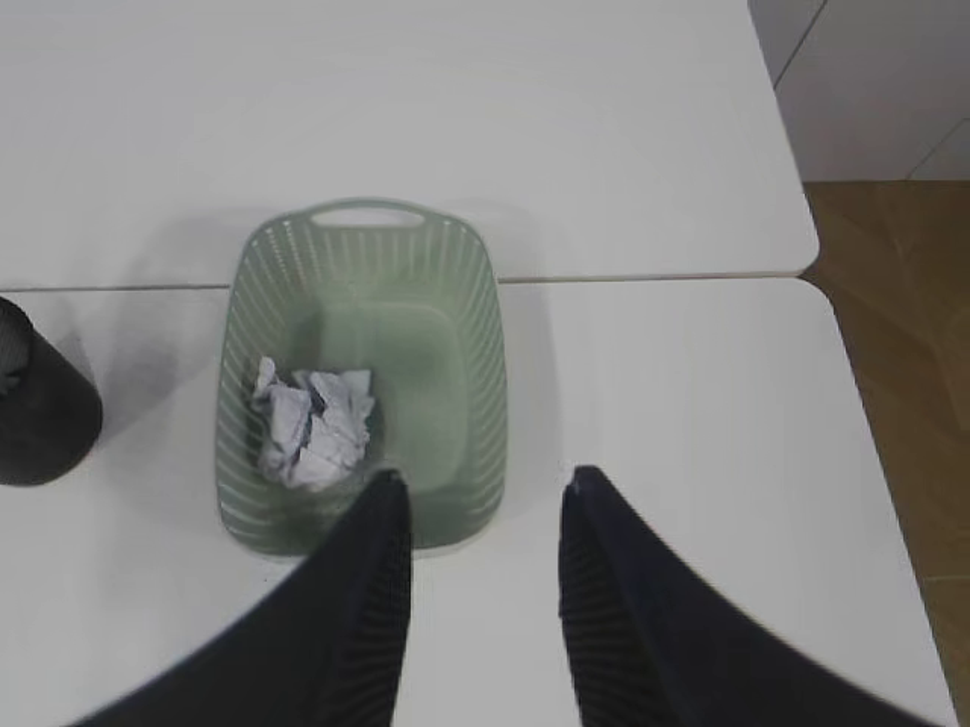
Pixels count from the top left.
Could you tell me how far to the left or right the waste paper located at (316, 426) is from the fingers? left 9.1 cm
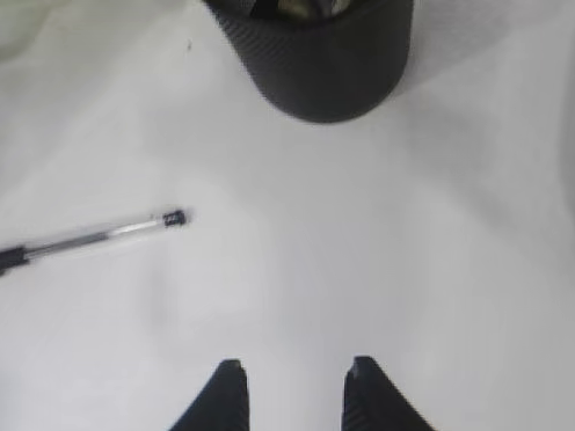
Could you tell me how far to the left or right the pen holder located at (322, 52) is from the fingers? right 1.3 cm
